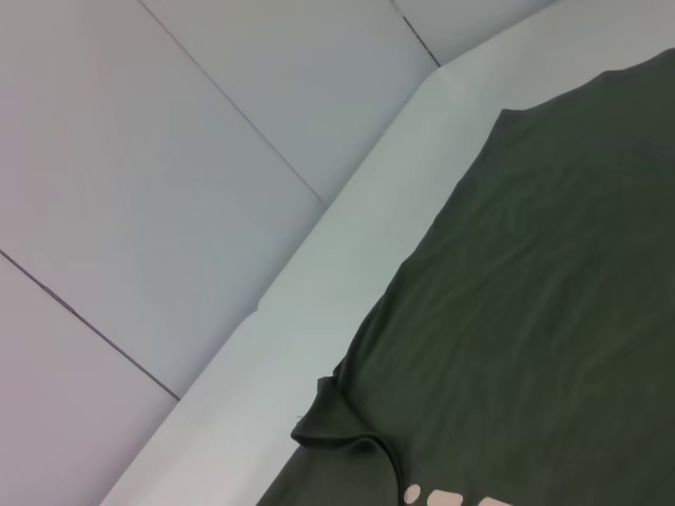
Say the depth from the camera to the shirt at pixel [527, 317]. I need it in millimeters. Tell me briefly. Somewhere near 470 mm.
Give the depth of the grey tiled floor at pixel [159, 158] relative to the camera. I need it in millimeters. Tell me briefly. Around 909 mm.
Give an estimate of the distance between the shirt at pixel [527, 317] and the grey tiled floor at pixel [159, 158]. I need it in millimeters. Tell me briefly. About 619 mm.
